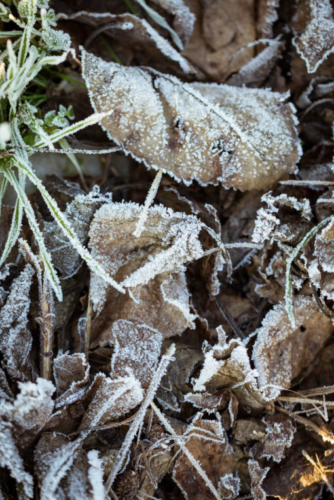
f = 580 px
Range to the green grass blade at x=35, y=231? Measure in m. 0.184
